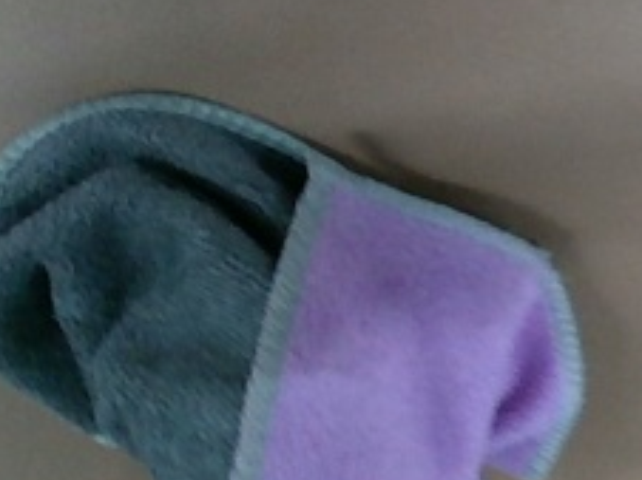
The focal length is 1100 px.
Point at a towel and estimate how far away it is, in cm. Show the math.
Position in the image: (316, 345)
Edges: (150, 475), (545, 255)
Span in the image = √((545 - 150)² + (475 - 255)²) = 452 px
True span ≈ 10.6 cm
Depth = focal length × true span / span in the image = 1100 × 10.6 / 452 = 25.8 cm
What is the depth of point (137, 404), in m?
0.251
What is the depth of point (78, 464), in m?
0.317
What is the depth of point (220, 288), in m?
0.255
